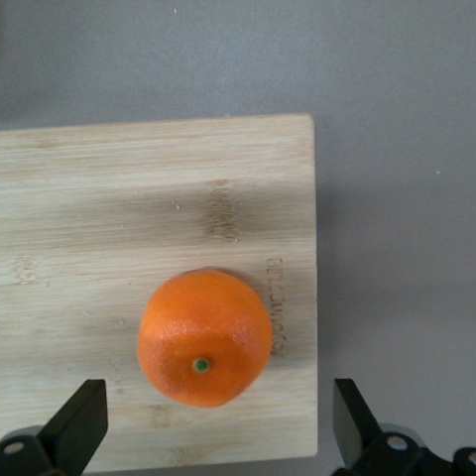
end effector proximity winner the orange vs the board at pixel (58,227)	The orange.
